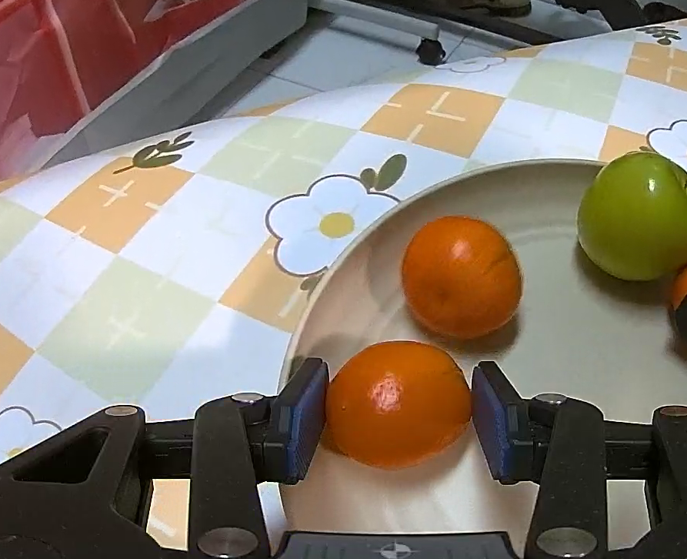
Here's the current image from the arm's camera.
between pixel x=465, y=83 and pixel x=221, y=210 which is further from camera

pixel x=465, y=83

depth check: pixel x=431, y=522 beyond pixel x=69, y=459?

yes

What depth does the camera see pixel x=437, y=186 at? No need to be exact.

8 in

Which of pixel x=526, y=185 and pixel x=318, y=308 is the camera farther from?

pixel x=526, y=185

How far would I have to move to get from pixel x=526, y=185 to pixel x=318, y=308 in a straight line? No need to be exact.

4 in

